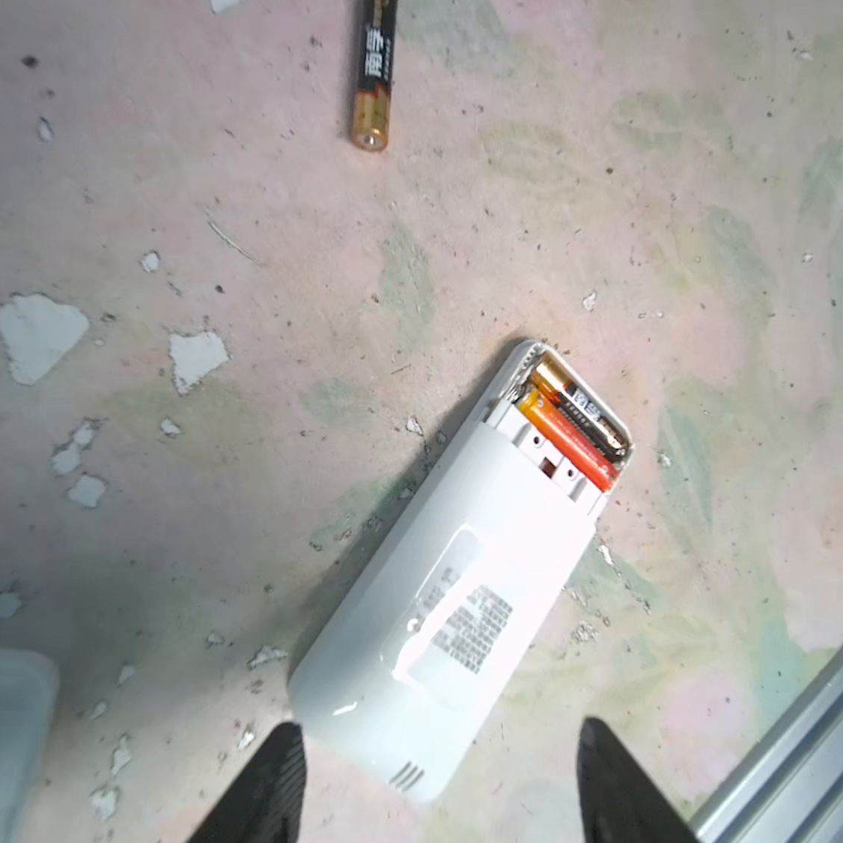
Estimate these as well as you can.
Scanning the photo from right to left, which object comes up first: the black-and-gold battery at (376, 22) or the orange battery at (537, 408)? the orange battery
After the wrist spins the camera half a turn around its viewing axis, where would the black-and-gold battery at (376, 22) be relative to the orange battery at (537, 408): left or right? right
